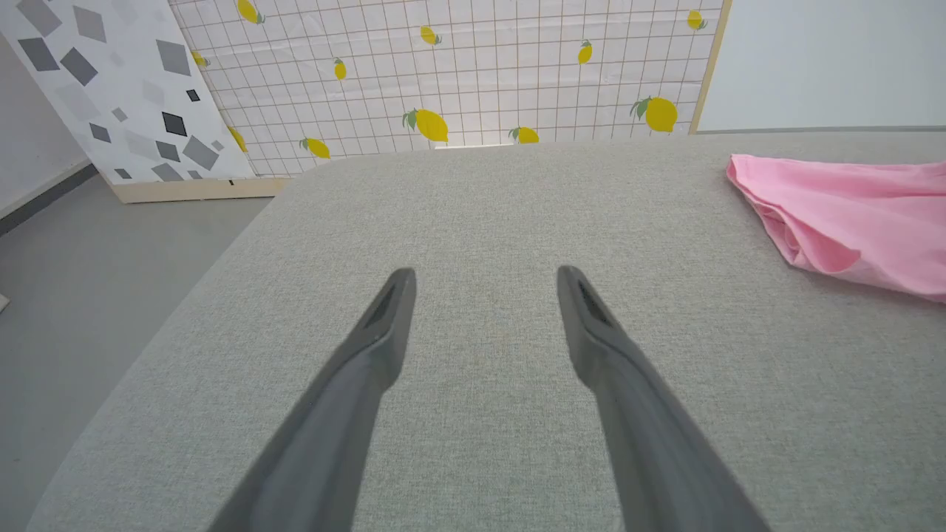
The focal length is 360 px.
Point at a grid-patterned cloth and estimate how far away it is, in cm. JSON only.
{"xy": [500, 78], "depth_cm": 87.1}
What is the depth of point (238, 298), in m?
0.30
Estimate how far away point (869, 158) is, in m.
0.37
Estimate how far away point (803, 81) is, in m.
0.98
